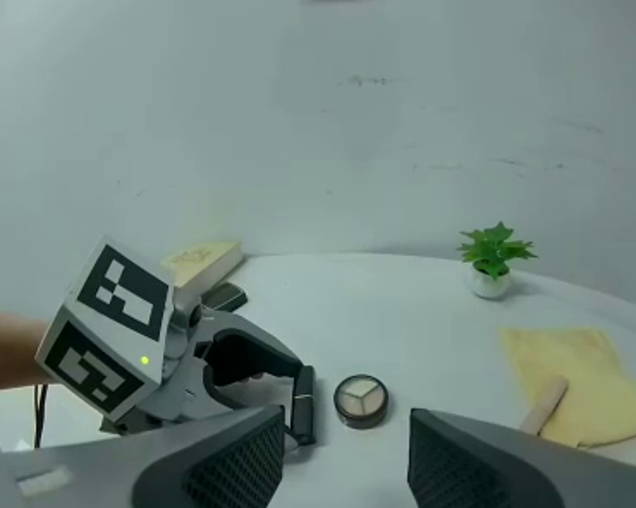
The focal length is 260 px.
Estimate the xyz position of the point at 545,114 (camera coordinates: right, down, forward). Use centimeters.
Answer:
(39.9, -27.0, 34.6)

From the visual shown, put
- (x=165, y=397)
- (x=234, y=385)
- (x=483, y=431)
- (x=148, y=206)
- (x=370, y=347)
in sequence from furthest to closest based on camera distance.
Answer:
(x=148, y=206) → (x=370, y=347) → (x=234, y=385) → (x=165, y=397) → (x=483, y=431)

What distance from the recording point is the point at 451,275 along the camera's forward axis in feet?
1.314

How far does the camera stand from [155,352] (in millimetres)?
128

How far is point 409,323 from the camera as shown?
0.310 metres

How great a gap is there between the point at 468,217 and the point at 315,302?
1.102 feet

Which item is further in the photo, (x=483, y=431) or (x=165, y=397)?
(x=165, y=397)

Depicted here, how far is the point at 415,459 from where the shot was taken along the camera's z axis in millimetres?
77

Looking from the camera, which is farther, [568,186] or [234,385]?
[568,186]

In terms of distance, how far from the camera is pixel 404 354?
0.265m

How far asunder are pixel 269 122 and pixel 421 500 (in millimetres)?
527

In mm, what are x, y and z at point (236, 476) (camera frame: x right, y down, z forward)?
(-27, 66, 61)

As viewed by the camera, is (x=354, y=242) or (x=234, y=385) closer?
(x=234, y=385)

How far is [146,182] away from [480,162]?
0.694 metres

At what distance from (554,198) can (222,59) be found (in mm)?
682

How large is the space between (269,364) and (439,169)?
0.421m

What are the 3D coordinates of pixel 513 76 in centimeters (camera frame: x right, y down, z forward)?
(32.2, -32.0, 33.7)

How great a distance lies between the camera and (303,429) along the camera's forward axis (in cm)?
17.9

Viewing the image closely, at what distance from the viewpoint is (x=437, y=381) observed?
0.223m

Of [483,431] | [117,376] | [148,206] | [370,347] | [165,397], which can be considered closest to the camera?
[483,431]

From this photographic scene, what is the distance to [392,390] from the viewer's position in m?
0.225

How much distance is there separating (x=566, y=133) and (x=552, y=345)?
1.345 feet

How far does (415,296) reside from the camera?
1.194ft
